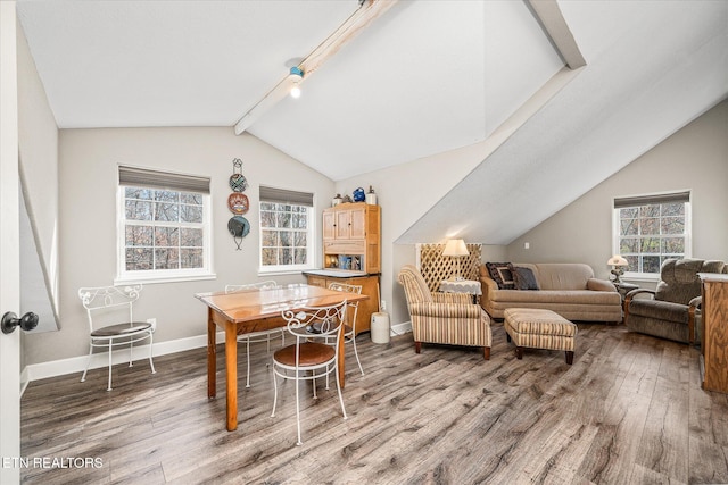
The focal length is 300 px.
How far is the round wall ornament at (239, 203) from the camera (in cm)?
385.0
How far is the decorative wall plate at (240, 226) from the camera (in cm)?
385.9
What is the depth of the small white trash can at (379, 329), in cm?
368.9
